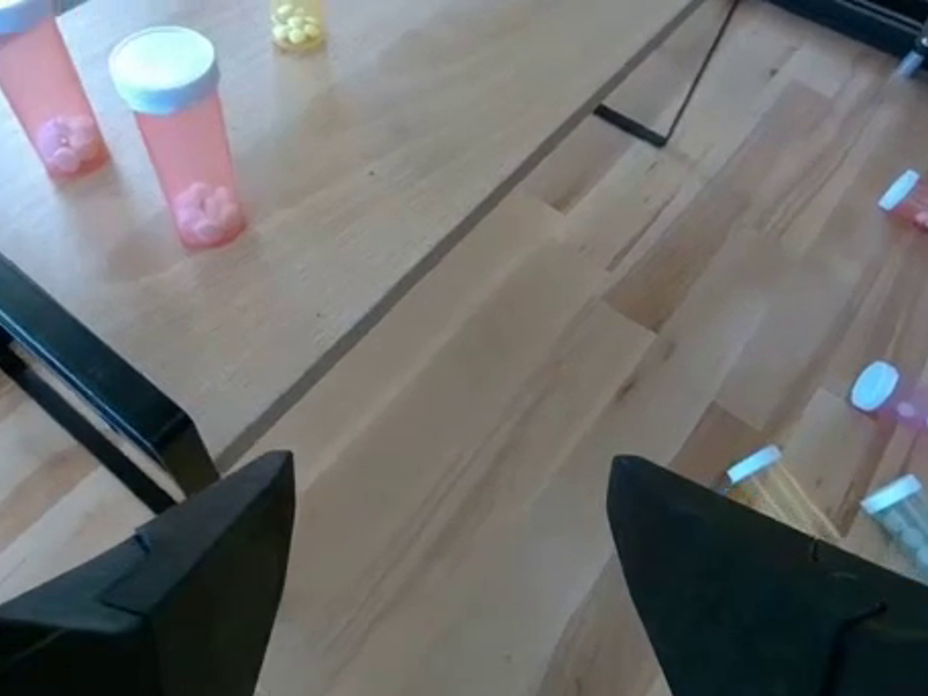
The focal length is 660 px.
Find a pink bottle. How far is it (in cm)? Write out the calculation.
Location: (31, 74)
Edges: (4, 95), (68, 56)
Size in pixels = √((68 − 4)² + (95 − 56)²) = 75 px
Actual size ≈ 2.3 cm
Depth = focal length × actual size ÷ size in pixels = 660 × 2.3 ÷ 75 = 20.2 cm
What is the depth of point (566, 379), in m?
0.368
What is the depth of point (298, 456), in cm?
34.0
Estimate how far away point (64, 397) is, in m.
0.346
